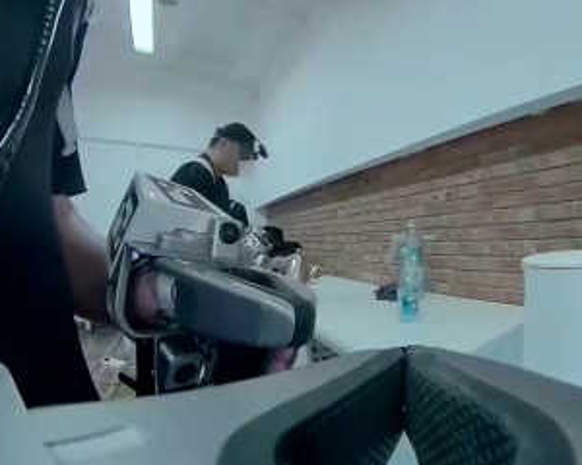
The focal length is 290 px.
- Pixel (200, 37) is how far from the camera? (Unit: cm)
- 299 cm.
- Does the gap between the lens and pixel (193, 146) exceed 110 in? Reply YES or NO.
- YES.
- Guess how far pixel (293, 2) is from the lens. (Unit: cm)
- 232 cm.
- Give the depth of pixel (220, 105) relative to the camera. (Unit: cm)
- 383 cm.
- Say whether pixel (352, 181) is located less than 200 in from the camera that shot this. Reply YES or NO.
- YES.
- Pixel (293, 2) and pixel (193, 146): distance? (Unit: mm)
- 2114 mm.
